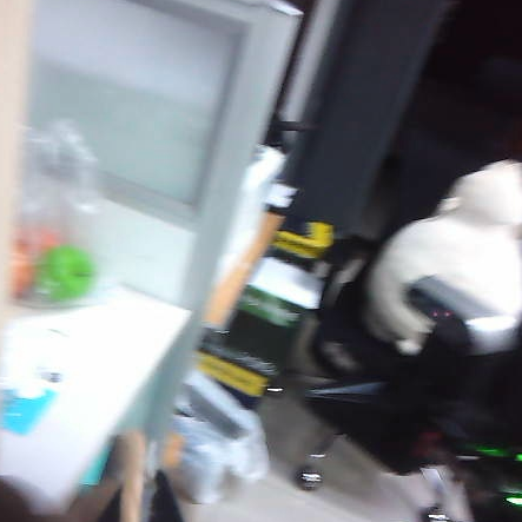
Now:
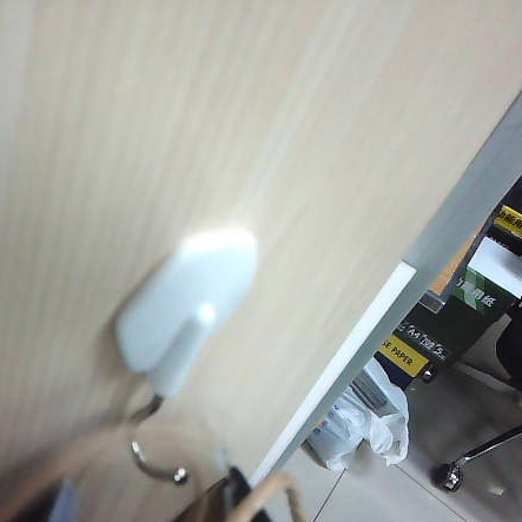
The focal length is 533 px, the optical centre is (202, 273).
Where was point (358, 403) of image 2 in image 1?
[214, 433]
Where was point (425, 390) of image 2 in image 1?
[274, 405]
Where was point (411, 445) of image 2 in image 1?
[271, 458]
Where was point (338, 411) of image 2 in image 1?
[196, 447]
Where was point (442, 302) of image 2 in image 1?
[222, 331]
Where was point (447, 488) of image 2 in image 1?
[309, 488]
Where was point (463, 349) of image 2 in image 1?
[287, 361]
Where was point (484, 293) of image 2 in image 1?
[286, 311]
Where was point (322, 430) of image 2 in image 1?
[184, 469]
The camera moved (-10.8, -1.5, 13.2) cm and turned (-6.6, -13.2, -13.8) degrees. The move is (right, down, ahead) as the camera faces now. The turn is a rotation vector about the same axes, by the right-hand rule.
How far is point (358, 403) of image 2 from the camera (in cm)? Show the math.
In image 1: (214, 433)
Lens distortion: small
With the camera's turn undone = (214, 433) rotated by (6.6, 13.2, 13.8) degrees = (305, 384)
Shift in x = 305 - 358 = -53 px
Pixels from centre = 305 - 202 = 103 px
Depth = (focal length * move right - pixels from centre * move ahead) / shift = (533 * (-10.8) - 103 * 13.2) / (-53) = (-5756.4 - 1359.6) / (-53) = -7116 / (-53) = 134.3 cm
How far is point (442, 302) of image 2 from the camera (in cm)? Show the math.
In image 1: (222, 331)
Lens distortion: small
With the camera's turn undone = (222, 331) rotated by (6.6, 13.2, 13.8) degrees = (339, 289)
Shift in x = 339 - 442 = -103 px
Pixels from centre = 339 - 202 = 137 px
Depth = (focal length * move right - pixels from centre * move ahead) / shift = (533 * (-10.8) - 137 * 13.2) / (-103) = (-5756.4 - 1808.4) / (-103) = -7564.8 / (-103) = 73.4 cm
